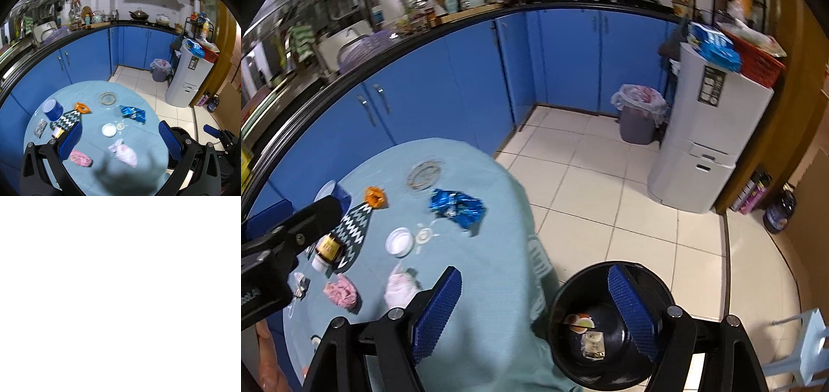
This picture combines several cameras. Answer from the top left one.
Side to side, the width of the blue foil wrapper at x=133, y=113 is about 3.7 cm.
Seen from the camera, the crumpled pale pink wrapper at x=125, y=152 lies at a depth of 19.1 cm.
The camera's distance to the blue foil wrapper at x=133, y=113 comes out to 27.9 cm.
